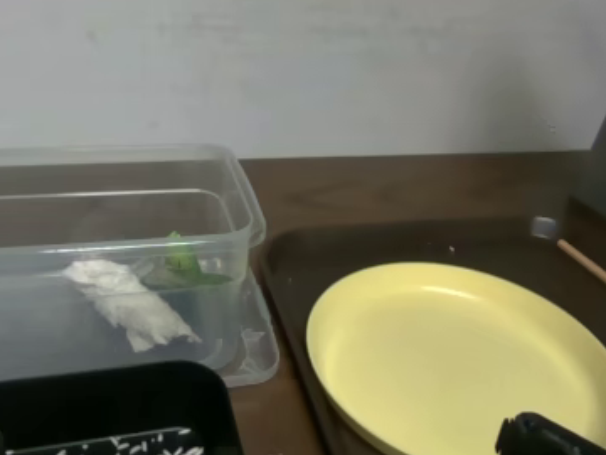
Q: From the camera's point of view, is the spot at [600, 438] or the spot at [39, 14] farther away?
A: spot at [39, 14]
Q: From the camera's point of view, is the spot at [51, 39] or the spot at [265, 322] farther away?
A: spot at [51, 39]
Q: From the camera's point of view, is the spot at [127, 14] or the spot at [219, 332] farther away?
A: spot at [127, 14]
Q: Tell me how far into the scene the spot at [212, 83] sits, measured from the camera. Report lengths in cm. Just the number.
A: 57.0
